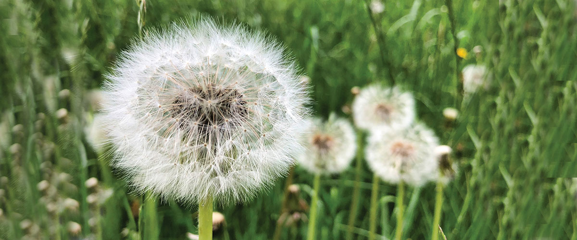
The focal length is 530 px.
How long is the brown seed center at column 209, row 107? about 17 mm
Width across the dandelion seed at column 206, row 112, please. about 46 mm
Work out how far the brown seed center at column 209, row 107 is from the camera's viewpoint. about 114 mm
